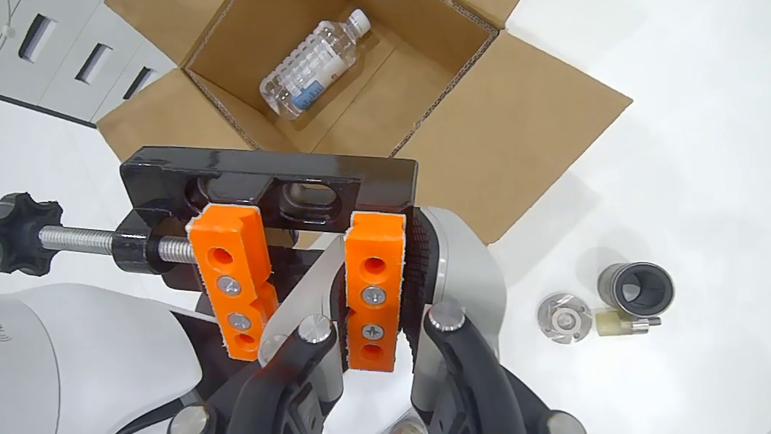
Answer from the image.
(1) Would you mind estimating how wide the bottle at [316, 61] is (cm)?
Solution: 7.3 cm
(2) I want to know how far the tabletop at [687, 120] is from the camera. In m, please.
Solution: 0.380 m
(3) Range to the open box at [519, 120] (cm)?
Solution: 28.1 cm
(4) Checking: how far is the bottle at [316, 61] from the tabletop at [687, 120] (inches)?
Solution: 18.3 in
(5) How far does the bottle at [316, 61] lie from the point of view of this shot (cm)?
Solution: 50.1 cm
